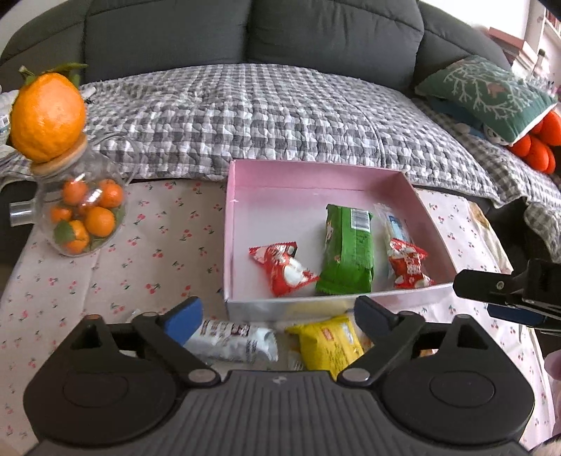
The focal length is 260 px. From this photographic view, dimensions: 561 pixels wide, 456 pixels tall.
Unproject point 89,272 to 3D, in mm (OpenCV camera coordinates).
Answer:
(-228, 41, 253)

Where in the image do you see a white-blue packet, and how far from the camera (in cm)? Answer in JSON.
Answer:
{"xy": [394, 225], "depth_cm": 30.9}

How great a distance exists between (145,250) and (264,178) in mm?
181

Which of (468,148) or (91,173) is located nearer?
(91,173)

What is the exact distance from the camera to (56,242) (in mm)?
242

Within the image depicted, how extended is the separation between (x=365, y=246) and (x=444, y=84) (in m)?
0.716

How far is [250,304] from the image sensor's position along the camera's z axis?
0.681ft

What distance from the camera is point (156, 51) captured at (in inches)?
22.84

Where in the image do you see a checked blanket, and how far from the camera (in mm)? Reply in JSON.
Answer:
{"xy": [263, 116], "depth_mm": 369}

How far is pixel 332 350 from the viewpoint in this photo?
0.198m

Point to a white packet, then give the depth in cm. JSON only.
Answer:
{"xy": [235, 339], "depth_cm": 19.7}

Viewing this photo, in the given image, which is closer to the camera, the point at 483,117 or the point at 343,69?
the point at 483,117

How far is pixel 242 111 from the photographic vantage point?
1.204 ft

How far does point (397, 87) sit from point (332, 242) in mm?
760

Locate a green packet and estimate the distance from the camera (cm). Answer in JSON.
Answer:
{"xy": [347, 253], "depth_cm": 24.6}

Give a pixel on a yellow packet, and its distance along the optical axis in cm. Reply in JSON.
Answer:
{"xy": [330, 342], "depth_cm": 20.4}

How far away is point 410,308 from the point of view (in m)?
0.258

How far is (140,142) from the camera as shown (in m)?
0.329

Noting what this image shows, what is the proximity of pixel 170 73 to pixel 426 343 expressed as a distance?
795 millimetres

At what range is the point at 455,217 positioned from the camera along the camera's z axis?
378mm

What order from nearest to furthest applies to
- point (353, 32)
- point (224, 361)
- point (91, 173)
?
point (224, 361)
point (91, 173)
point (353, 32)

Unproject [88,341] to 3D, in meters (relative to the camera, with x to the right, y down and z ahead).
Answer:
(-0.069, 0.037, 0.071)

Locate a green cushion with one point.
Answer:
(487, 95)
